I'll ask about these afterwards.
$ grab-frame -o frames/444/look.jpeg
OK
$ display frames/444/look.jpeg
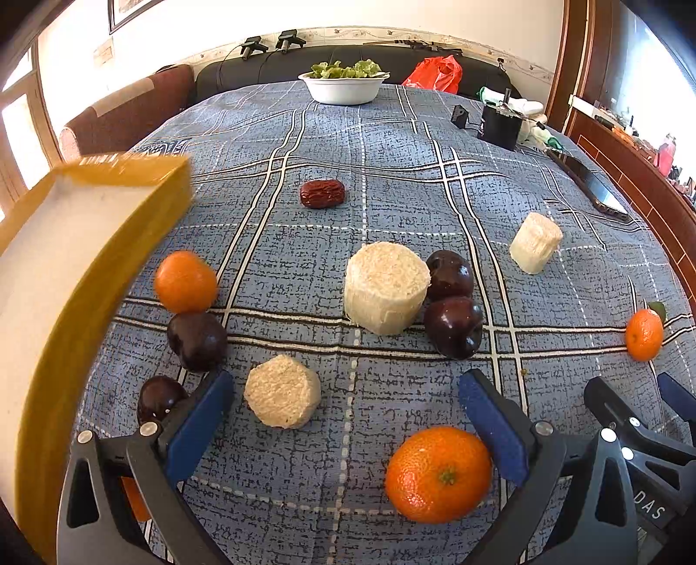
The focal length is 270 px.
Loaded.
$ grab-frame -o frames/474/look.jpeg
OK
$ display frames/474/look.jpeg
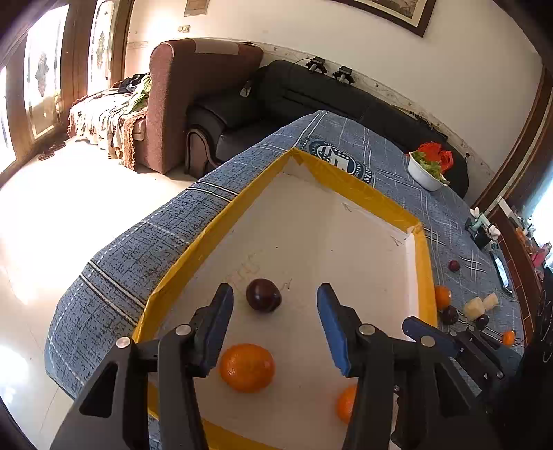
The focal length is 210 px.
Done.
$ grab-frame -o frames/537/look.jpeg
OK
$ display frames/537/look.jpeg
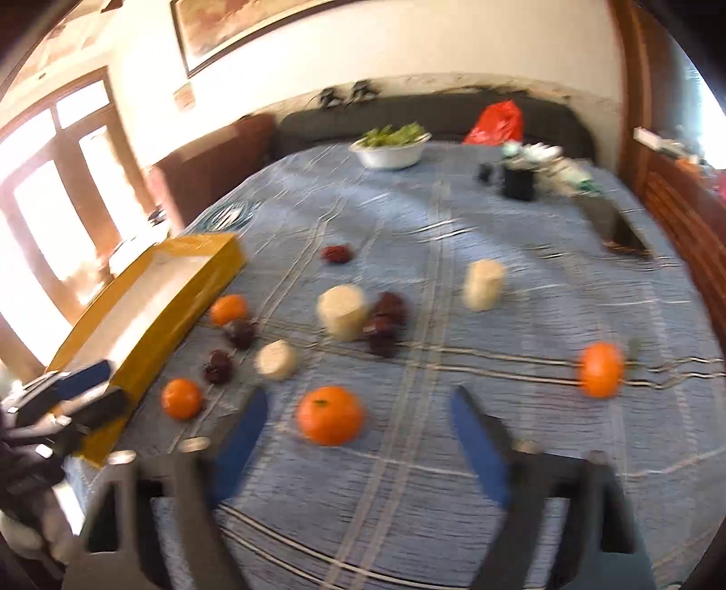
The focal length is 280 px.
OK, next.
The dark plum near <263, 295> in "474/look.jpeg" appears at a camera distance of 15cm.
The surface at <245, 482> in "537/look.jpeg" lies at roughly 15cm from the camera.
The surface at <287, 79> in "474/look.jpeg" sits 125cm from the camera.
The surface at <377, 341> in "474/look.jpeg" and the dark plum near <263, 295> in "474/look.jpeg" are 10cm apart.
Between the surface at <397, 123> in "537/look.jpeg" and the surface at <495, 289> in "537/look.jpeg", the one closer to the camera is the surface at <495, 289> in "537/look.jpeg".
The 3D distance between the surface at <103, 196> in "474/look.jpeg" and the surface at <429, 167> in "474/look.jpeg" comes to 168cm.
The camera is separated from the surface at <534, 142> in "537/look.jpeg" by 98cm.
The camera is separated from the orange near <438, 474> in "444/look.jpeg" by 7cm.
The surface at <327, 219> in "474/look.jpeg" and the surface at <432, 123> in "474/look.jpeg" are 176cm apart.
